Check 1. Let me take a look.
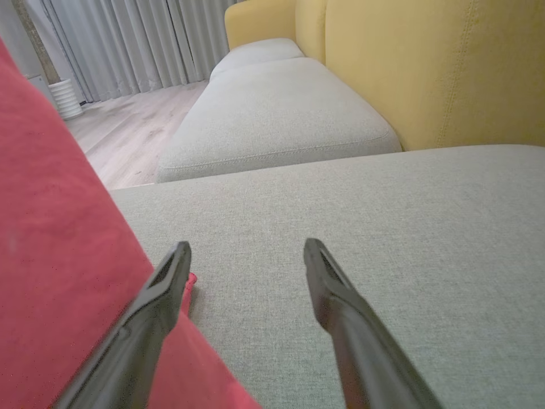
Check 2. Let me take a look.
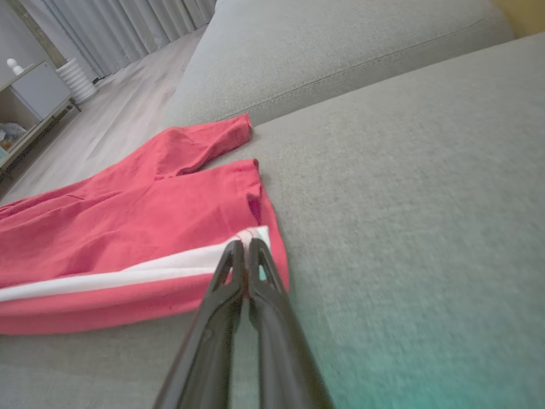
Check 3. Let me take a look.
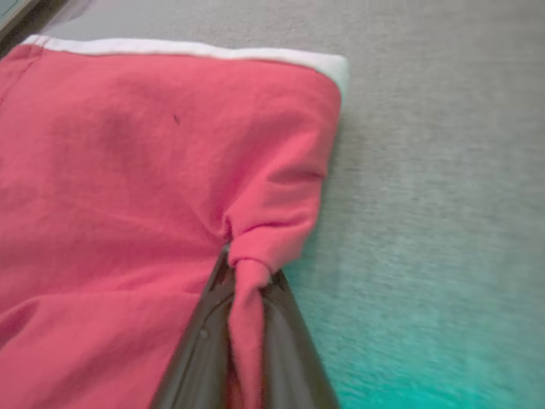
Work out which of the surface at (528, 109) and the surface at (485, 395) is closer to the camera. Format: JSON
{"estimate": "surface at (485, 395)"}
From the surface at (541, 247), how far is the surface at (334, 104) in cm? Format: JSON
{"estimate_cm": 7.9}
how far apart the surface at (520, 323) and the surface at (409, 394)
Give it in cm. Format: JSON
{"estimate_cm": 3.7}
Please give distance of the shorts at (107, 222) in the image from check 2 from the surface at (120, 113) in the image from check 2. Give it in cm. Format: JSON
{"estimate_cm": 218.0}
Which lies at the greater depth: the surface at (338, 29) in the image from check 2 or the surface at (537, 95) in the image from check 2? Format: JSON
{"estimate": "surface at (338, 29) in the image from check 2"}
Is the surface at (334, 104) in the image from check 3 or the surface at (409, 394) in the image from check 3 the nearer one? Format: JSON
{"estimate": "surface at (409, 394) in the image from check 3"}
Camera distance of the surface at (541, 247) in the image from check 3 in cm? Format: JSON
{"estimate_cm": 8.7}
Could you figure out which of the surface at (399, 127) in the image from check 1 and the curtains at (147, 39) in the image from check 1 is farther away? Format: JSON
{"estimate": "curtains at (147, 39) in the image from check 1"}
